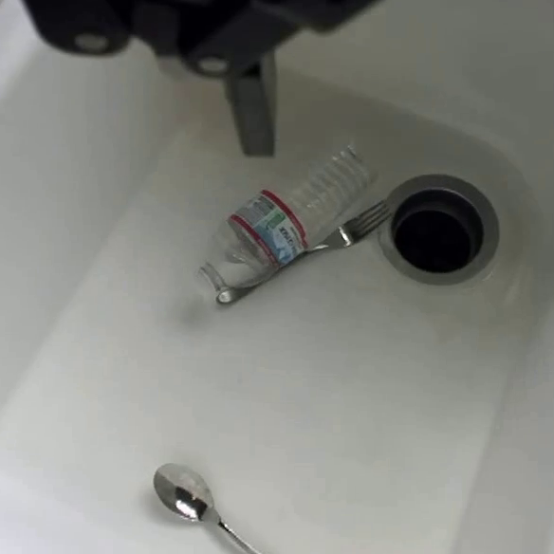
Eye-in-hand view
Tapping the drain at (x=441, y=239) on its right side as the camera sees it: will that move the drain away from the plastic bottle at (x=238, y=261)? no
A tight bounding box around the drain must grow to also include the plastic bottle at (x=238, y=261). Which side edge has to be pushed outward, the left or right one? left
